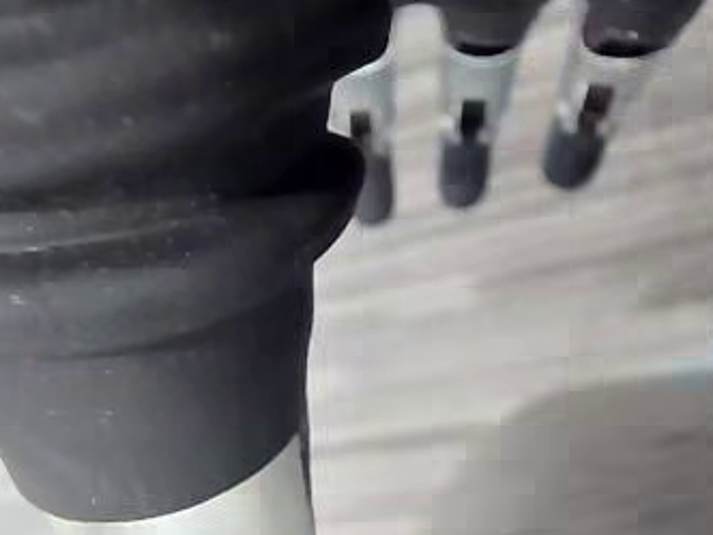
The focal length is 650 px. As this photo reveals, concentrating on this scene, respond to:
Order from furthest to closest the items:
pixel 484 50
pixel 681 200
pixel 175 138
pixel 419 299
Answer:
1. pixel 419 299
2. pixel 681 200
3. pixel 484 50
4. pixel 175 138

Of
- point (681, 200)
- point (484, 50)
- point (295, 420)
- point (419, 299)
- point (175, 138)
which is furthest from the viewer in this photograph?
point (419, 299)

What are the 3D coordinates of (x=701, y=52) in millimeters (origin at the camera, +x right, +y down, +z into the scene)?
(287, -179, 519)

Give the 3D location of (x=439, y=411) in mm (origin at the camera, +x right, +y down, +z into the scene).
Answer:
(77, 133, 593)

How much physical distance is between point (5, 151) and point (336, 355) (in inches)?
24.04

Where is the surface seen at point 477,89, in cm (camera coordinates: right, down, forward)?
(2.7, -4.0, 14.3)

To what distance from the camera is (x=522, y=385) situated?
0.56 m

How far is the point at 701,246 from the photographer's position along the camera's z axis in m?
0.51

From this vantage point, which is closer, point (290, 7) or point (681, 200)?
point (290, 7)

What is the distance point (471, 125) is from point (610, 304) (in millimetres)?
414

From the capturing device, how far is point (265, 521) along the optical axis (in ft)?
0.22

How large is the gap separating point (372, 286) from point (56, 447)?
1.890 feet

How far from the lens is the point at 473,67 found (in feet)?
0.42

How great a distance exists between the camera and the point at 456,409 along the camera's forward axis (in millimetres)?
585

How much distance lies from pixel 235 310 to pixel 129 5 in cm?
2.2

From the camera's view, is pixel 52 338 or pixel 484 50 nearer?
pixel 52 338

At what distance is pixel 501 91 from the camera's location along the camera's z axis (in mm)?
153

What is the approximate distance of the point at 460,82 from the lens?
0.454 ft

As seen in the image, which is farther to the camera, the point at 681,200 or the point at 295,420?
the point at 681,200

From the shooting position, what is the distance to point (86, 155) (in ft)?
0.14

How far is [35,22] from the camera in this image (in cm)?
4.1

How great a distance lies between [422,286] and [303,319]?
0.55 metres
